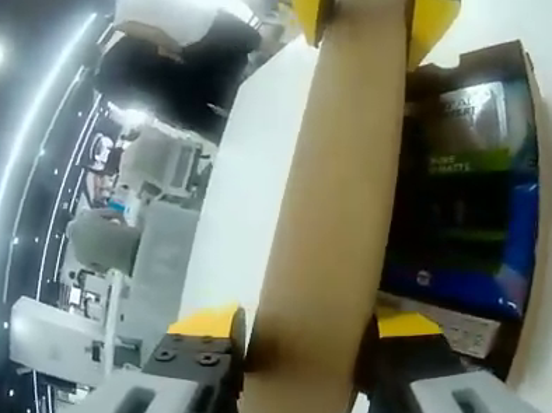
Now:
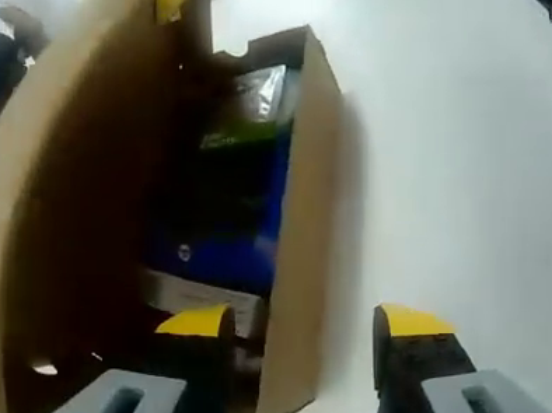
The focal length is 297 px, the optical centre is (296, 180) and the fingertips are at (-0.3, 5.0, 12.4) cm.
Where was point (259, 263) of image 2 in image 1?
[506, 295]
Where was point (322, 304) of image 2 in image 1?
[531, 323]
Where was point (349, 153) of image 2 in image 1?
out of view
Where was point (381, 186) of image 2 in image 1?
out of view
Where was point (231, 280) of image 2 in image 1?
[475, 308]
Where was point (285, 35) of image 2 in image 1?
[498, 50]
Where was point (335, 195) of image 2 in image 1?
[546, 214]
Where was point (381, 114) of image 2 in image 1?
out of view
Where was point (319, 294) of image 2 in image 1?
[531, 317]
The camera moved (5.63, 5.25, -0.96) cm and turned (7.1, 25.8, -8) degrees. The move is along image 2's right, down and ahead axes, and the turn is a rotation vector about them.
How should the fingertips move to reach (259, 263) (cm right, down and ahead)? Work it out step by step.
Same point in image 1: (506, 295)
Lens distortion: too large to triangulate
Estimated depth: about 19.9 cm
Right of the camera: about -2.5 cm
Down from the camera: about 5.8 cm
Offset = (right, down, depth) - fingertips = (-2.5, 5.8, 19.9) - (-0.3, 5.0, 12.4) = (-2.2, 0.8, 7.5) cm
Between the fingers? no
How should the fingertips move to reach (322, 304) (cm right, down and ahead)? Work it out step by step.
Same point in image 1: (531, 323)
Lens distortion: too large to triangulate
Estimated depth: about 22.3 cm
Right of the camera: about 2.1 cm
Down from the camera: about 10.0 cm
Offset = (right, down, depth) - fingertips = (2.1, 10.0, 22.3) - (-0.3, 5.0, 12.4) = (2.4, 5.0, 9.9) cm
Between the fingers? no
